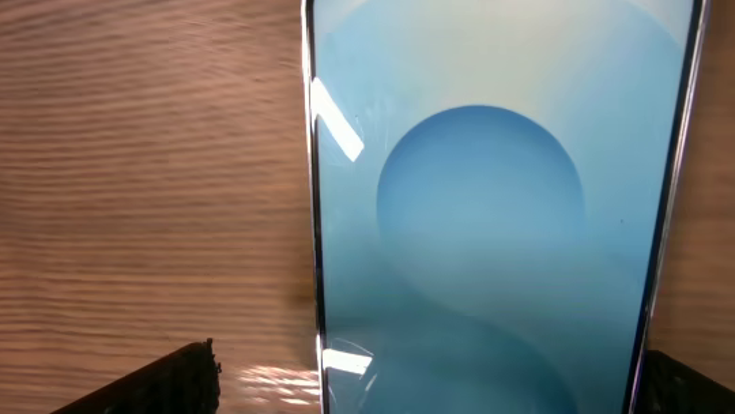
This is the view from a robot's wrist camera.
- How far off is the phone at [501, 78] from whoever took this picture?
- From the viewpoint of this photo, the phone at [501, 78] is 3.4 inches away.
- Which direction and how far sideways to align the fingertips with the phone at [501, 78]?
- The lateral offset of the phone at [501, 78] from the gripper fingertips is 0.6 inches to the right.
- In the image seen by the wrist camera, must the arm shift upward or downward to aim at the phone at [501, 78]?
- In the gripper's camera frame, the direction toward the phone at [501, 78] is up.
